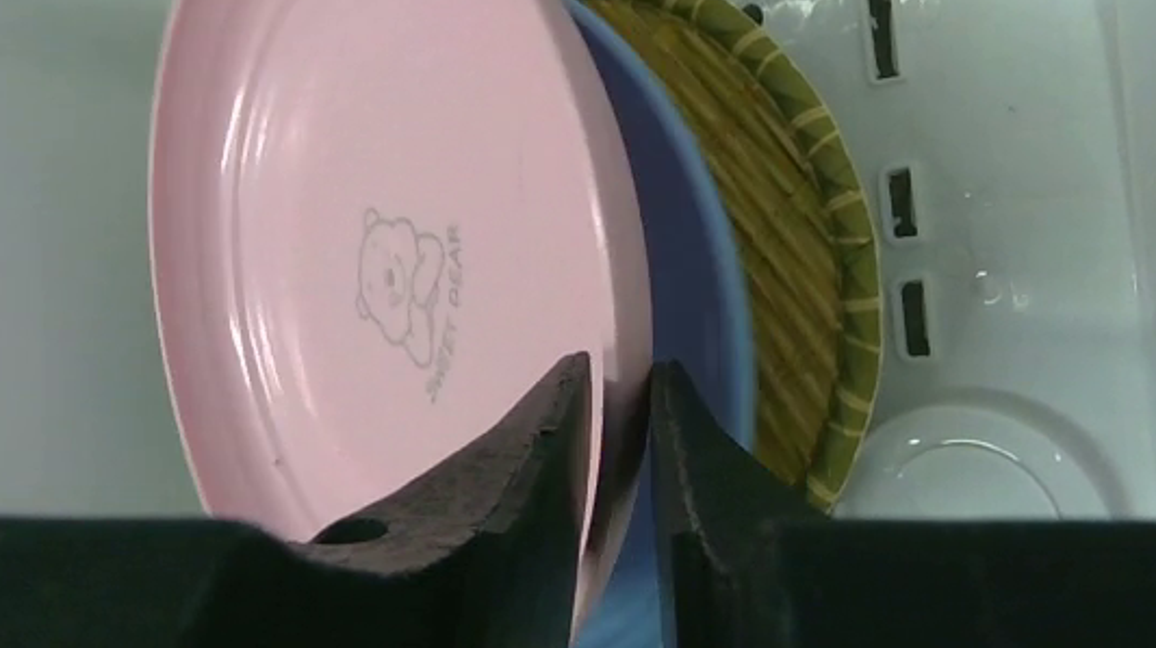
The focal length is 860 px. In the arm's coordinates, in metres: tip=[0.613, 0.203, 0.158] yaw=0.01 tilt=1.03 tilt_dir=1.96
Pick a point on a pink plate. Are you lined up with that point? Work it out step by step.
Pink plate: pixel (371, 170)
Spot straight below the gripper: (745, 363)
Gap right in the picture ≈ -0.076 m
Gap up in the picture ≈ 0.045 m
Picture right, in the arm's axes = (cos(yaw), sin(yaw)) = (cos(0.01), sin(0.01)) = (1.000, 0.010)
Picture up, in the arm's axes = (-sin(yaw), cos(yaw)) = (-0.010, 1.000)
Move = gap right · picture right + gap up · picture up = -0.076 · (1.000, 0.010) + 0.045 · (-0.010, 1.000) = (-0.076, 0.044) m
New position = tip + move = (0.613, 0.203) + (-0.076, 0.044) = (0.537, 0.247) m
Length of the move = √((-0.076)² + 0.044²) = 0.088 m
Lined up (within 0.02 m)? 0.088 ≥ 0.02, so no
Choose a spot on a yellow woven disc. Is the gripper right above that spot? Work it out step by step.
Yellow woven disc: pixel (794, 191)
Spot straight below the gripper: (745, 363)
Gap right in the picture ≈ 0.010 m
Gap up in the picture ≈ 0.039 m
Picture right, in the arm's axes = (cos(yaw), sin(yaw)) = (cos(0.01), sin(0.01)) = (1.000, 0.010)
Picture up, in the arm's axes = (-sin(yaw), cos(yaw)) = (-0.010, 1.000)
Move = gap right · picture right + gap up · picture up = 0.010 · (1.000, 0.010) + 0.039 · (-0.010, 1.000) = (0.010, 0.039) m
New position = tip + move = (0.613, 0.203) + (0.010, 0.039) = (0.623, 0.242) m
Length of the move = √(0.010² + 0.039²) = 0.040 m
Lined up (within 0.02 m)? 0.040 ≥ 0.02, so no
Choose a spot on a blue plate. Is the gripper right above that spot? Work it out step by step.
Blue plate: pixel (686, 256)
Spot straight below the gripper: (745, 363)
Gap right in the picture ≈ 0.004 m
Gap up in the picture ≈ 0.023 m
Picture right, in the arm's axes = (cos(yaw), sin(yaw)) = (cos(0.01), sin(0.01)) = (1.000, 0.010)
Picture up, in the arm's axes = (-sin(yaw), cos(yaw)) = (-0.010, 1.000)
Move = gap right · picture right + gap up · picture up = 0.004 · (1.000, 0.010) + 0.023 · (-0.010, 1.000) = (0.004, 0.023) m
New position = tip + move = (0.613, 0.203) + (0.004, 0.023) = (0.617, 0.226) m
Length of the move = √(0.004² + 0.023²) = 0.023 m
Lined up (within 0.02 m)? 0.023 ≥ 0.02, so no
